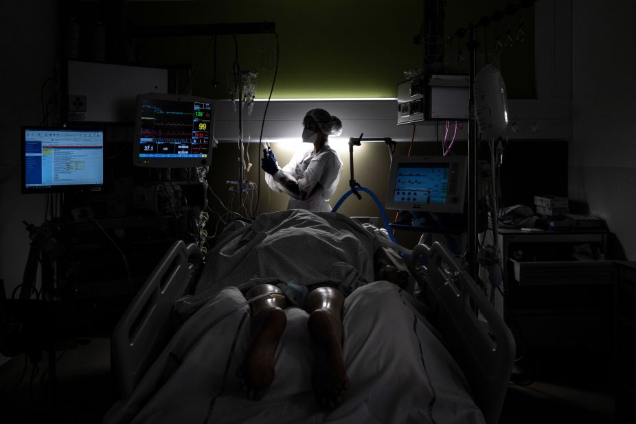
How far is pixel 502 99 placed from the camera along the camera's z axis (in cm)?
212

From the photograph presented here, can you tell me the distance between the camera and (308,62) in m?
4.05

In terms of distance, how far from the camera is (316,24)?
4039 millimetres

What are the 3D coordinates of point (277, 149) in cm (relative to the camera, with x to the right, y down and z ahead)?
(-33, -51, 416)

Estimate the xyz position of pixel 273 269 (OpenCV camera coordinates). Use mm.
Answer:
(-184, 234, 2088)

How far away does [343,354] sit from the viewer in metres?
1.54

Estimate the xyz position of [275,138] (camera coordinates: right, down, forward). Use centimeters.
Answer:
(-34, -58, 408)

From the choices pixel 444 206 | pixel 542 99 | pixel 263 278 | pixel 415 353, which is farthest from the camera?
pixel 542 99

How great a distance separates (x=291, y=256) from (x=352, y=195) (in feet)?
6.98

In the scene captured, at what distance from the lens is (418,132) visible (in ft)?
12.9

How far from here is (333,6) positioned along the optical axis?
403 cm

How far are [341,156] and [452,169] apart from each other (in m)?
1.39

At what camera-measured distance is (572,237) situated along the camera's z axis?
9.66ft

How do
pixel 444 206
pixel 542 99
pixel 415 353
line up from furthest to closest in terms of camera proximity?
pixel 542 99 → pixel 444 206 → pixel 415 353

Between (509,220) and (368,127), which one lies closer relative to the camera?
(509,220)

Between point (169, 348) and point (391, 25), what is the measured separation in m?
3.26

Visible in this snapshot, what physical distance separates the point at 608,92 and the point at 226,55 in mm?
2741

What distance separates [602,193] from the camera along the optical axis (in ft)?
10.4

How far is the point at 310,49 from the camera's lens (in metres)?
4.05

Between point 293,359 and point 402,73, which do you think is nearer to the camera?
point 293,359

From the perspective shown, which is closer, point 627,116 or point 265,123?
point 627,116

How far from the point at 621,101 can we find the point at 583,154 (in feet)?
2.01

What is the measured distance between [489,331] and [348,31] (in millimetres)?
2584
